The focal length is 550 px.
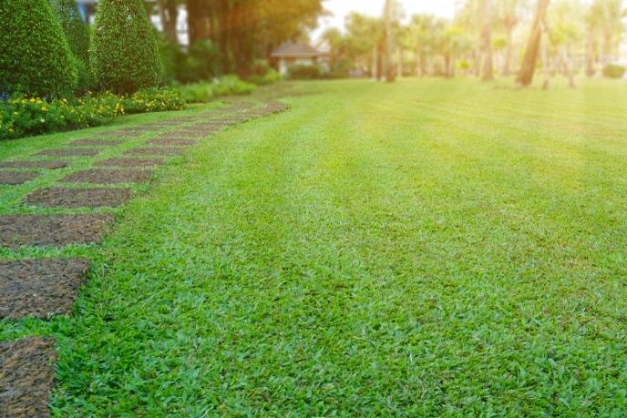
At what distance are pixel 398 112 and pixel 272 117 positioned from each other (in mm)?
2693

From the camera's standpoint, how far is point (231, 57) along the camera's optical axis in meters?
26.1

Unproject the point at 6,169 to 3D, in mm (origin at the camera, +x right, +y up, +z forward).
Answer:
(-2997, 395, 5613)

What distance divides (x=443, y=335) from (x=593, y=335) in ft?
2.23

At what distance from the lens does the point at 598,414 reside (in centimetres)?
198

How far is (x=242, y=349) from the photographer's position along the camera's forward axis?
7.97ft

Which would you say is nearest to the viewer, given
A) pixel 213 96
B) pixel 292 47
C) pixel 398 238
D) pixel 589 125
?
pixel 398 238

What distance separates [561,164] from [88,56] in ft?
33.6

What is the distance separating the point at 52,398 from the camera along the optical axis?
83.9 inches

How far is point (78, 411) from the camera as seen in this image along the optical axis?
2083 mm

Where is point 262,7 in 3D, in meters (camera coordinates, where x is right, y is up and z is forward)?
(-2.93, 11.52, 31.07)

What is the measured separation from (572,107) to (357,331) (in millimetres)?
12271

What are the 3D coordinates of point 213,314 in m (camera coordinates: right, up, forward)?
(-0.47, -0.50, 2.70)

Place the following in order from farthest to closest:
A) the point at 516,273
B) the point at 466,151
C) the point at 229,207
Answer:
the point at 466,151 > the point at 229,207 > the point at 516,273

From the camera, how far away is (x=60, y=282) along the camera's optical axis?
9.64 feet

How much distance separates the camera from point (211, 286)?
300 centimetres

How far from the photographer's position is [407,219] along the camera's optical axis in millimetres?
3944

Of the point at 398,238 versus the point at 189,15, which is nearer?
the point at 398,238

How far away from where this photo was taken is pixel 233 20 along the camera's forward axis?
30.6m

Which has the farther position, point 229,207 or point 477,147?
point 477,147

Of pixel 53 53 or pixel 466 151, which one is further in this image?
pixel 53 53

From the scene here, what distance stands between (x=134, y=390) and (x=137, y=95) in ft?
33.9

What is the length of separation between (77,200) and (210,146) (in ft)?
8.72
